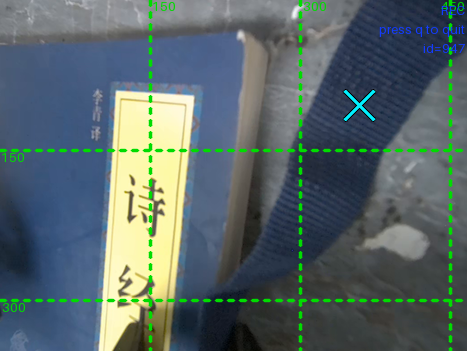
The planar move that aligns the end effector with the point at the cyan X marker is 4.3 centimetres to the right and 6.6 centimetres up.
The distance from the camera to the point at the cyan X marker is 7.5 centimetres.
